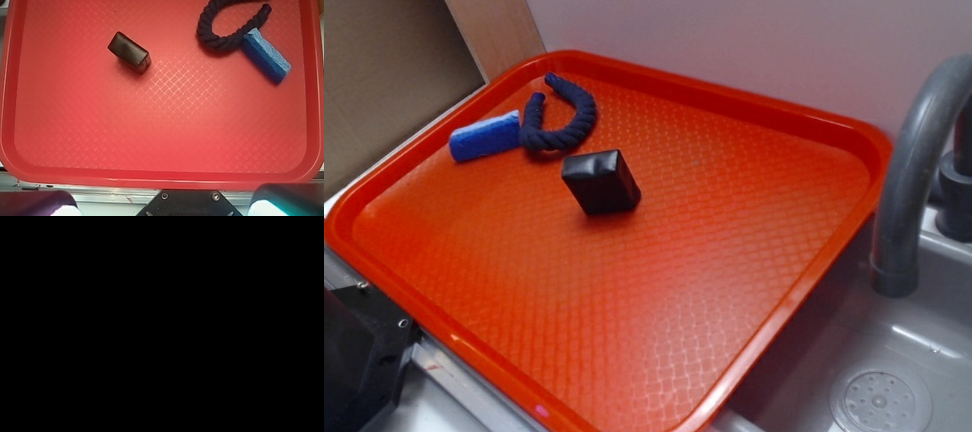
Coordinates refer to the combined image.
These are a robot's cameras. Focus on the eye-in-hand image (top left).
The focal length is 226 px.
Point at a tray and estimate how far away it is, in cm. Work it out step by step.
Pixel: (154, 169)
Edge pixels: (1, 74), (322, 74)
Apparent size = 322 - 1 = 321 px
True size ≈ 41.0 cm
Distance from the camera = focal length · true size / apparent size = 226 · 41.0 / 321 = 28.9 cm
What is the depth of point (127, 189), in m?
0.277
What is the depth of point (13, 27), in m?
0.291
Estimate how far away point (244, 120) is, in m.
0.275
